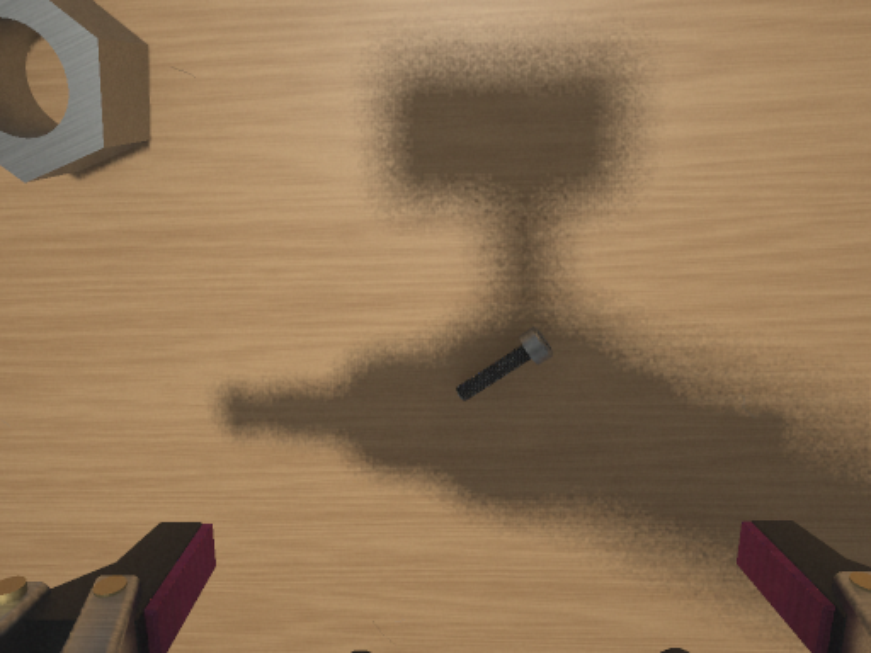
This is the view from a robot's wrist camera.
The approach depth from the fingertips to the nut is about 3.5cm.
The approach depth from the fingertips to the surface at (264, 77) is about 5.2cm.
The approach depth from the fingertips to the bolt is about 5.2cm.
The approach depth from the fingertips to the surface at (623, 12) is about 4.2cm.
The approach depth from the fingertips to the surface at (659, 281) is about 5.1cm.
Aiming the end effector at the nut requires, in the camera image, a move up.
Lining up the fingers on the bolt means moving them 1.2cm to the right and 2.1cm up.
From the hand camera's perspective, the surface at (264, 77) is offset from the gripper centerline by 9.3cm up.
